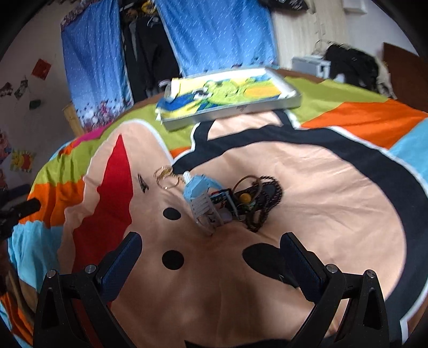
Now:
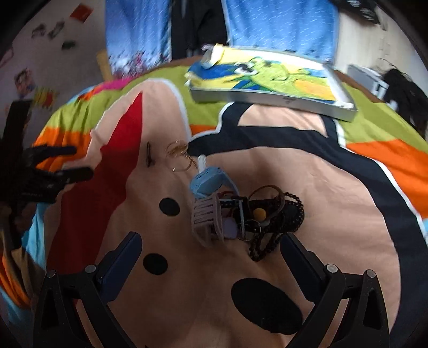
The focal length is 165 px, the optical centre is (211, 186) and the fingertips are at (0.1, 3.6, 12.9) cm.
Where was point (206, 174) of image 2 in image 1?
[194, 181]
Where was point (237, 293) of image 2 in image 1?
[247, 257]
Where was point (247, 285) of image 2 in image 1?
[253, 250]
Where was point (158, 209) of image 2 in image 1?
[163, 218]
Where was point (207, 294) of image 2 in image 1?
[224, 266]
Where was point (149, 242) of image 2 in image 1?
[163, 244]
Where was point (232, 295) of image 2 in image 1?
[244, 259]
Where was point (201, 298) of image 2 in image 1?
[219, 270]
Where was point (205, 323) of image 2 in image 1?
[230, 287]
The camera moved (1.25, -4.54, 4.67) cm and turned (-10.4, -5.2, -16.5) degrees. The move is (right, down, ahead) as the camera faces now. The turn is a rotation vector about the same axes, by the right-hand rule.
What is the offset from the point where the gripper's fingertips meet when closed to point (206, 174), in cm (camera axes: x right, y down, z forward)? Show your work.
In image 1: (194, 181)
Lens distortion: small
Without the rotation = (194, 181) rotated by (10.4, 5.2, 16.5) degrees = (215, 148)
Disparity in y = 148 - 174 = -26 px
Pixels from centre = 148 - 186 = -38 px
Depth = (focal length * move down - pixels from centre * move ahead) / disparity = (165 * (-4.54) - (-38) * 4.67) / (-26) = (-749.1 - (-177.46)) / (-26) = -571.64 / (-26) = 22.0 cm
Right of the camera = (x - centre x) * depth / focal length = (206 - 211) * 22.0 / 165 = -0.7 cm
Down from the camera = (y - centre y) * depth / focal length = (174 - 186) * 22.0 / 165 = -1.6 cm
Offset = (right, down, depth) - fingertips = (-0.7, -1.6, 22.0) - (0.1, 3.6, 12.9) = (-0.8, -5.2, 9.1) cm
Between the fingers? no
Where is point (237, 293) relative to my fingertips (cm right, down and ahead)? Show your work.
In image 1: (247, 257)
Lens distortion: too large to triangulate
Depth by eye: about 13.7 cm
Right of the camera: about 2.6 cm
Down from the camera: about 10.6 cm
Offset = (right, down, depth) - fingertips = (2.6, 10.6, 13.7) - (0.1, 3.6, 12.9) = (2.5, 7.0, 0.8) cm
Between the fingers? no
